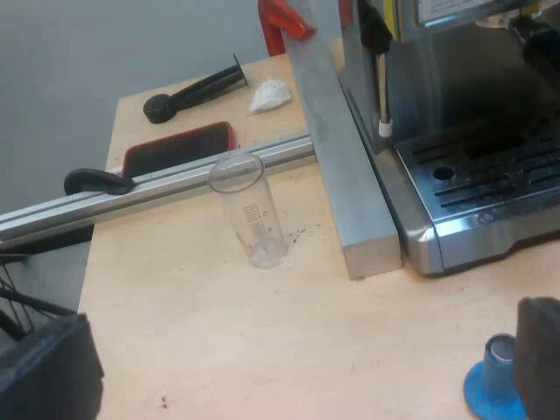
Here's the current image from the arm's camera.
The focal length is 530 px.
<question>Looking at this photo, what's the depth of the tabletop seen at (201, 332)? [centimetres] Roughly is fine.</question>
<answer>Somewhere near 50 cm.</answer>
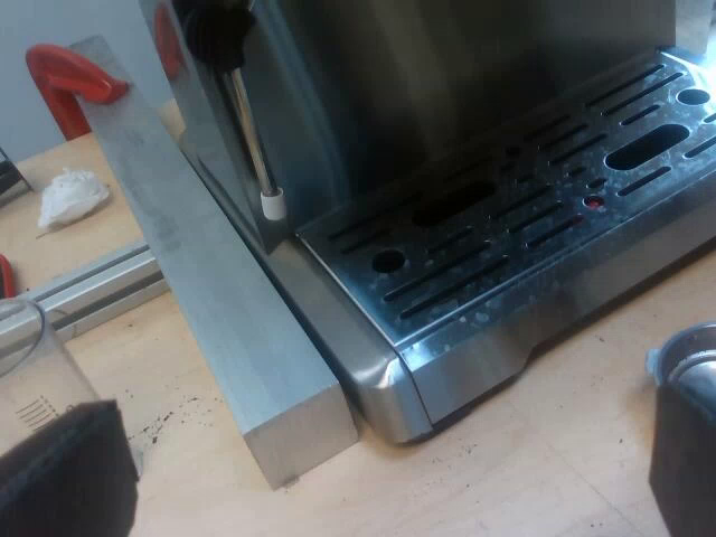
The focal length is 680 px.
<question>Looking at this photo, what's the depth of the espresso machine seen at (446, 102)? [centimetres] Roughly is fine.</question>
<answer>Somewhere near 40 cm.</answer>
